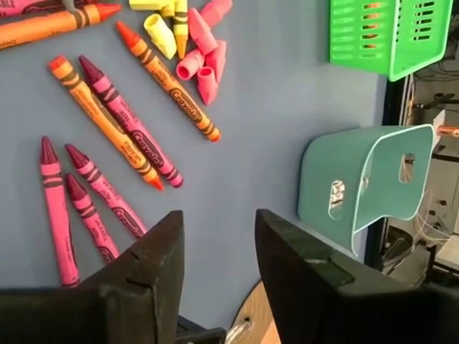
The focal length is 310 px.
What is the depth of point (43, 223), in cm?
15.5
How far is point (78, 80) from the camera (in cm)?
14.5
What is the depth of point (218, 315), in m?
0.258
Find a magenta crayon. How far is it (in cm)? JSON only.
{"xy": [51, 165], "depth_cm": 14.5}
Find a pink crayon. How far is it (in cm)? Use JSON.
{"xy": [99, 81], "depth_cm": 15.1}
